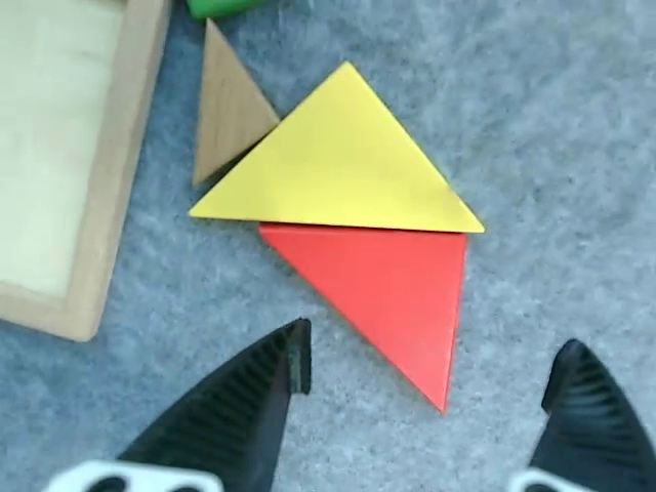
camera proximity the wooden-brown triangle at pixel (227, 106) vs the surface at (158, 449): surface at (158, 449)
